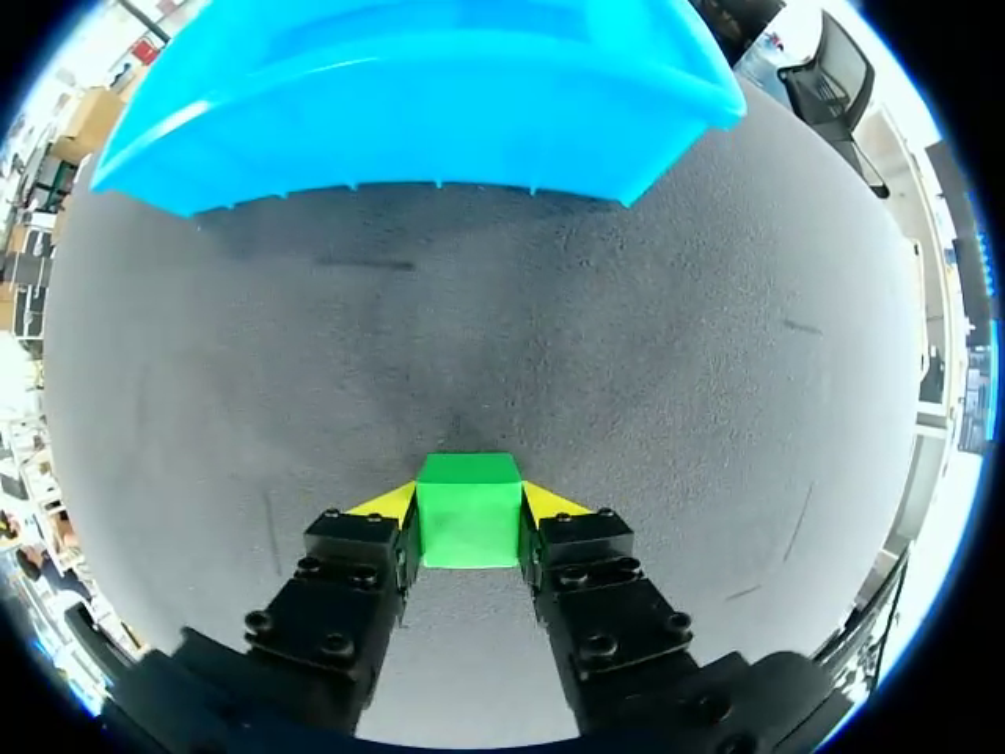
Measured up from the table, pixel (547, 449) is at 0.000m.
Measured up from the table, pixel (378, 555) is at 0.049m.
